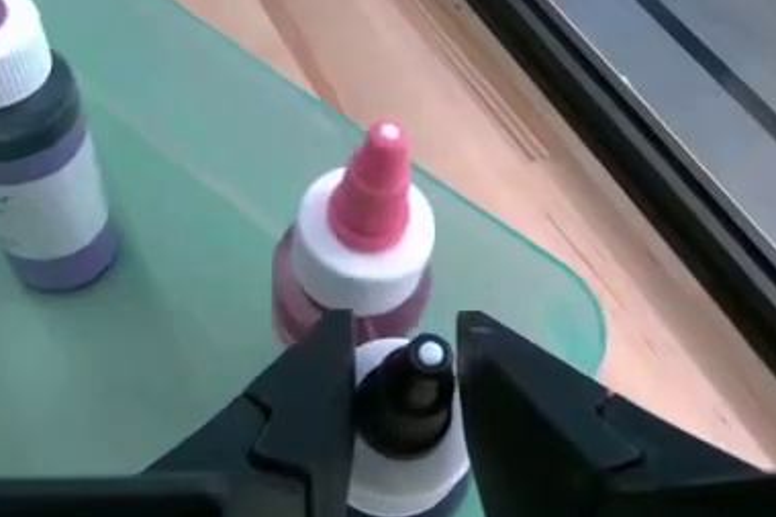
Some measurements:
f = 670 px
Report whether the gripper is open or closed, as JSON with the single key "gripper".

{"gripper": "open"}

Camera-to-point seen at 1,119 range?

About 15.0 cm.

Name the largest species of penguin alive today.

The emperor penguin

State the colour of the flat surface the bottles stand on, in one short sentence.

The surface under the bottles is green.

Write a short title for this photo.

Gripper around a small bottle

